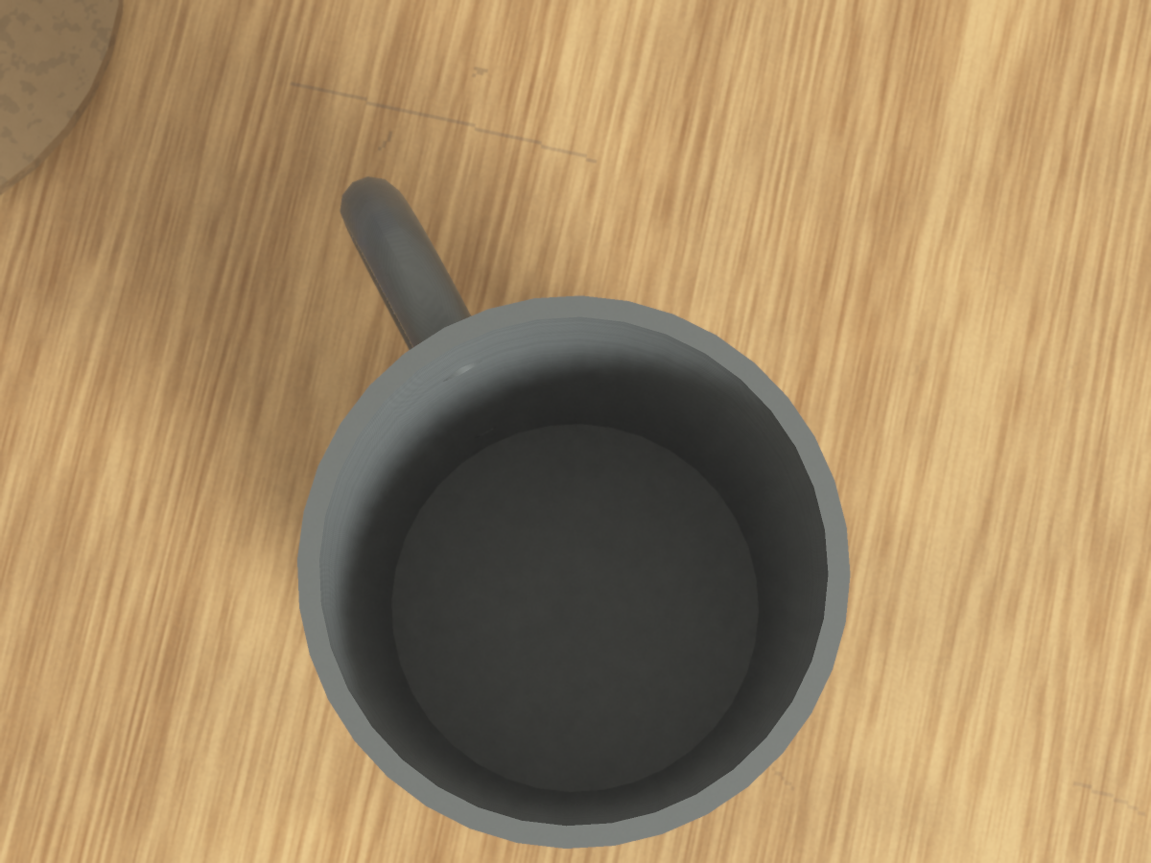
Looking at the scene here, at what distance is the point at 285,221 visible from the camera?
1.293ft

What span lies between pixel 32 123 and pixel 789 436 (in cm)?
18.8

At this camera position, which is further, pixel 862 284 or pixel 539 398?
pixel 862 284

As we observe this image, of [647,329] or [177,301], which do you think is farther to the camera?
[177,301]

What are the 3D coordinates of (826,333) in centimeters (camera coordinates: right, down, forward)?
(4.9, -1.9, 39.1)

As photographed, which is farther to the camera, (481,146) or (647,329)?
(481,146)

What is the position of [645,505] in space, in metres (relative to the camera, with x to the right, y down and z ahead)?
(0.013, 0.014, 0.382)

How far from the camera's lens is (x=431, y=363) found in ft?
0.916

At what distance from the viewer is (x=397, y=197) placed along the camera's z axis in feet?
0.998

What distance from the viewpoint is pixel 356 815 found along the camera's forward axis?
37.9 centimetres

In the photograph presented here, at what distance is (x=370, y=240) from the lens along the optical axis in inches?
11.74

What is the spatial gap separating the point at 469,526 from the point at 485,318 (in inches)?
4.29

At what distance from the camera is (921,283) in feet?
1.287

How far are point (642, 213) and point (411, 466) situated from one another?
0.277 ft

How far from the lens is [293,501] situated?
387mm

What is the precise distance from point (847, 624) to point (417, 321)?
128mm

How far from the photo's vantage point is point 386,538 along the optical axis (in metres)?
0.351
